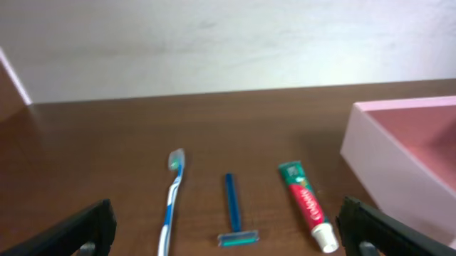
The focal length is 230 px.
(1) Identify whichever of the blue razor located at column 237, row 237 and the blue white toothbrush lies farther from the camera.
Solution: the blue white toothbrush
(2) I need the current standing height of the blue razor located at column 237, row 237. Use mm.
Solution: 17 millimeters
